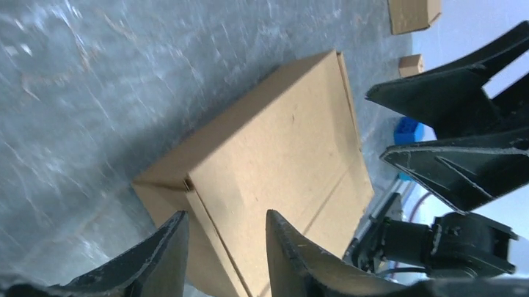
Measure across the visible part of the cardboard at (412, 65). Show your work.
Real size ≈ 4.0 cm
Opposite edges: (398, 68), (423, 63)
Size in the image = sqrt((423 - 398)^2 + (68 - 63)^2) = 25 px
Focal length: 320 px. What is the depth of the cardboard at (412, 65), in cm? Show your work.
Distance = focal length * real size / size in the image = 320 * 4.0 / 25 = 51.2 cm
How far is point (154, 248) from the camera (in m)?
0.097
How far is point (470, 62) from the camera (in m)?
0.254
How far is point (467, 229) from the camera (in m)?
0.400
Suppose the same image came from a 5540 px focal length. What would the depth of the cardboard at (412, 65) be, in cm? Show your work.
Distance = focal length * real size / size in the image = 5540 * 4.0 / 25 = 886.4 cm
